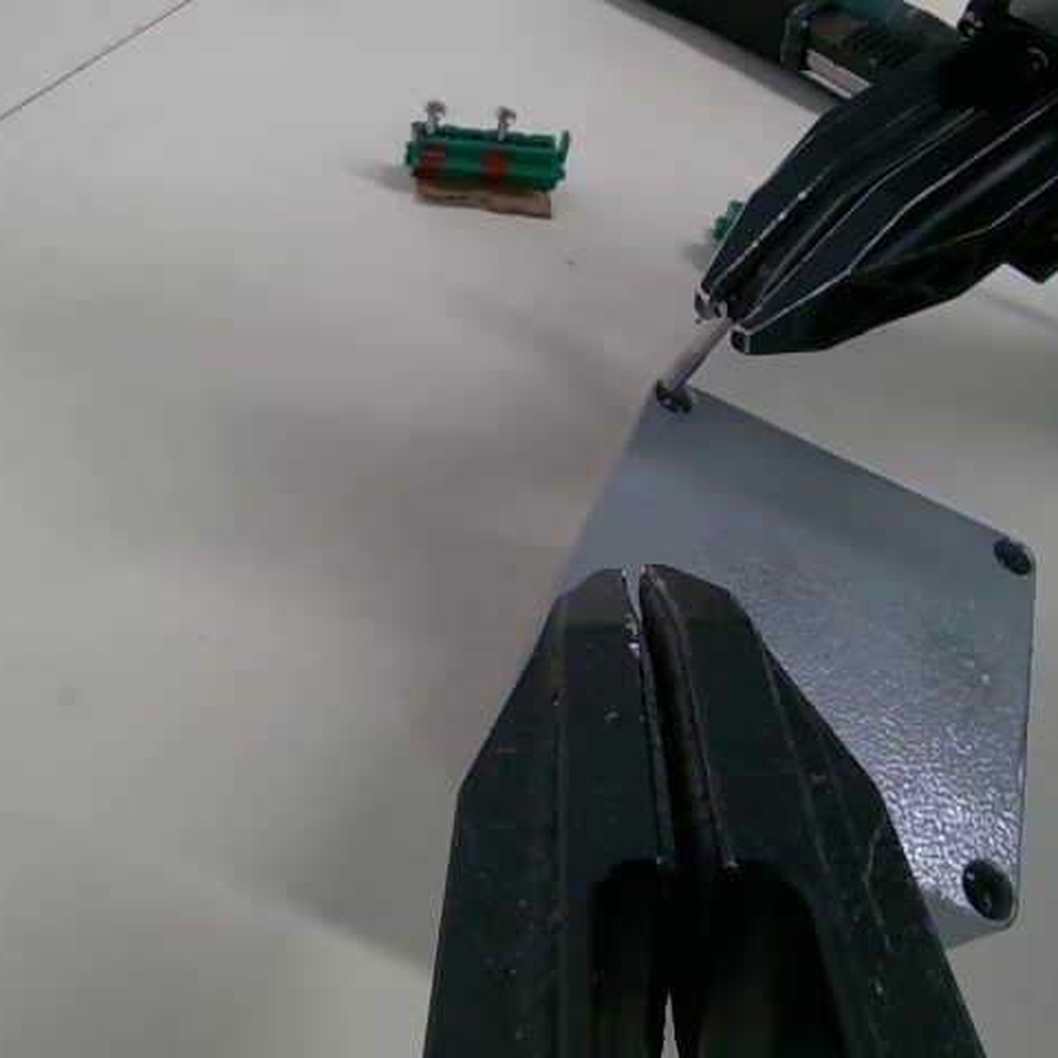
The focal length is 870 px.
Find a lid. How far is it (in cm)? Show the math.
Position in the image: (840, 640)
Endpoints: (639, 425), (1023, 780)
Span in the image = sqrt((1023 - 639)**2 + (780 - 425)**2) = 523 px
Real span ~ 8.1 cm
Depth = focal length * real span / span in the image = 870 * 8.1 / 523 = 13.5 cm
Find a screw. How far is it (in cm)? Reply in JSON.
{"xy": [691, 362], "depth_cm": 14.9}
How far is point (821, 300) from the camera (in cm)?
13.6
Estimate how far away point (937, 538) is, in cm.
15.2
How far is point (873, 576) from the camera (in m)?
0.14
